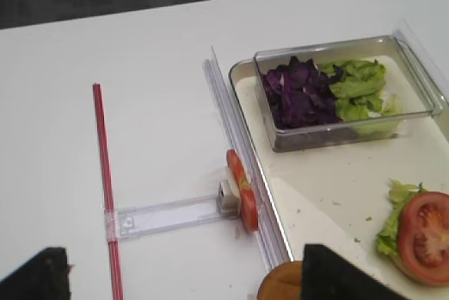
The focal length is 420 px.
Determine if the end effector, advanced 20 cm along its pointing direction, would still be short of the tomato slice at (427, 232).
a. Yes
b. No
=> a
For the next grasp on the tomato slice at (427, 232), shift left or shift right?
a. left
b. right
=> b
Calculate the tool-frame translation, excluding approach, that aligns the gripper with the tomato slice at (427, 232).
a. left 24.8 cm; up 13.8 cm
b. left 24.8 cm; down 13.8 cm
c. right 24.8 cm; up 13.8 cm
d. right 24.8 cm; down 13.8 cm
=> d
